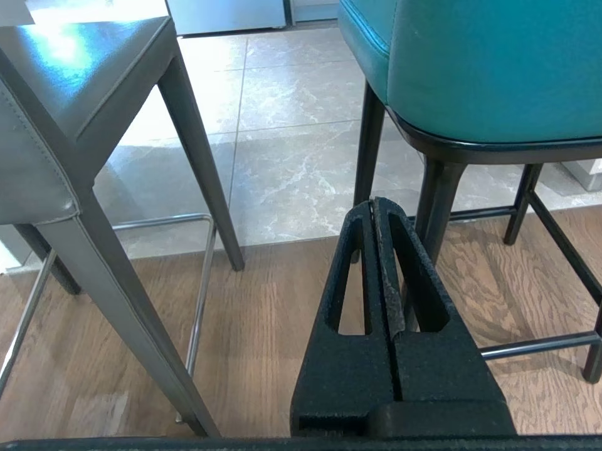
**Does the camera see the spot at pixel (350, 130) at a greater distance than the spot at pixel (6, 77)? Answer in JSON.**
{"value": true}

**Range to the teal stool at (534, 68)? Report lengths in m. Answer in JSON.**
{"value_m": 0.286}

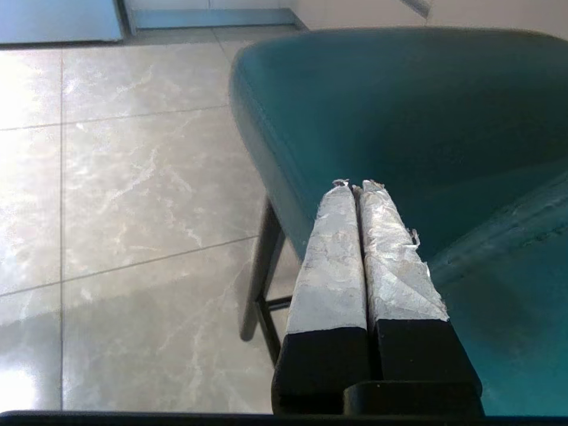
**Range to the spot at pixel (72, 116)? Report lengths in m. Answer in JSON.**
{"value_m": 1.260}

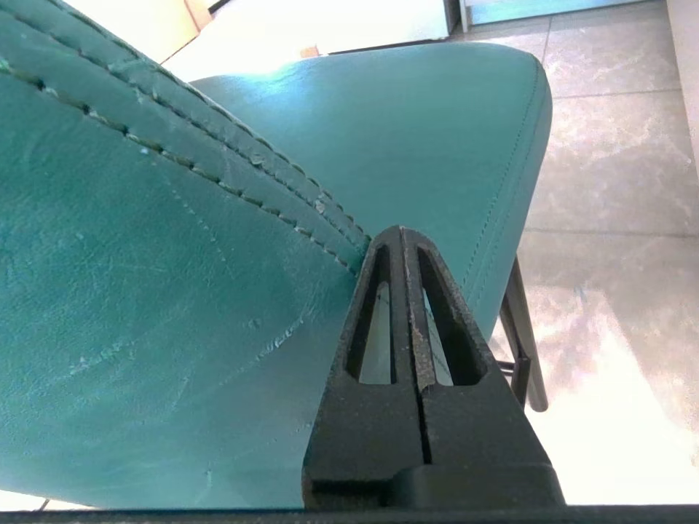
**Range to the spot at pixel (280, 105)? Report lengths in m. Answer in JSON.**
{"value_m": 0.402}

